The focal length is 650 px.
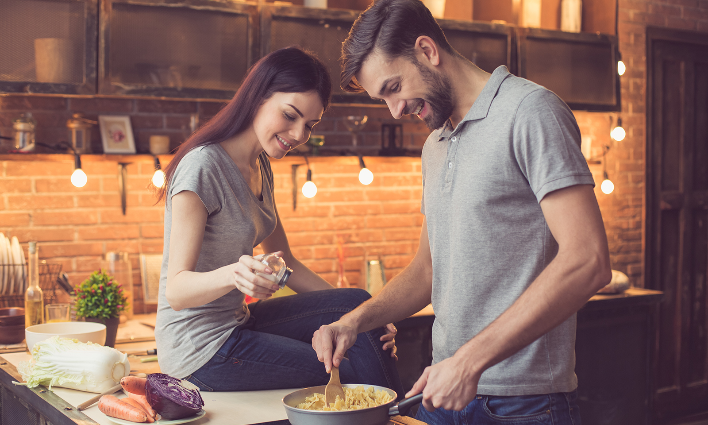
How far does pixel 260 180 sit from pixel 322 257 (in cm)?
159

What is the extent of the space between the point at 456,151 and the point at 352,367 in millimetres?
704

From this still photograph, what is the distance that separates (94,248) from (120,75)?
2.87 feet

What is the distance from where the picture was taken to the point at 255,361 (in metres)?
1.84

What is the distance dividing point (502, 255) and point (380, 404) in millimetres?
432

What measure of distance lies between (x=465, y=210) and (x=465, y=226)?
1.5 inches

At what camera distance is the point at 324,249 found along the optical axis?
3607 mm

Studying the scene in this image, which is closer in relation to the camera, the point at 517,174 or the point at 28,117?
the point at 517,174

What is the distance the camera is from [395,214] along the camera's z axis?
3789 millimetres

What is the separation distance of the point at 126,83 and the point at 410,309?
169cm

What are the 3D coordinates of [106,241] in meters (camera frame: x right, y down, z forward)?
(-1.20, 0.14, 3.15)

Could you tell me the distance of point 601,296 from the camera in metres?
3.40

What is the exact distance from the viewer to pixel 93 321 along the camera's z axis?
8.15 feet

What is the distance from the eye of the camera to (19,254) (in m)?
2.76

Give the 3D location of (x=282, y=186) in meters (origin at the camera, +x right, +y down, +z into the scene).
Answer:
(-0.38, -0.14, 3.49)

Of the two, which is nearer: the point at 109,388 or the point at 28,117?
the point at 109,388

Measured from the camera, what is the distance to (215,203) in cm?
179

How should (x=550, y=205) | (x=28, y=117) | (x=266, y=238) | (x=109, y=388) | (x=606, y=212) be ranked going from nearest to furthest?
(x=550, y=205) < (x=109, y=388) < (x=266, y=238) < (x=28, y=117) < (x=606, y=212)

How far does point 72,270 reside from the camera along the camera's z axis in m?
3.09

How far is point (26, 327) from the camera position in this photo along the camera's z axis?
97.8 inches

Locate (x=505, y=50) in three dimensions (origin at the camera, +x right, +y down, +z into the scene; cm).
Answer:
(82, -88, 351)

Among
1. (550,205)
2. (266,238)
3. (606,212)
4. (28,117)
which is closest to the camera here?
(550,205)
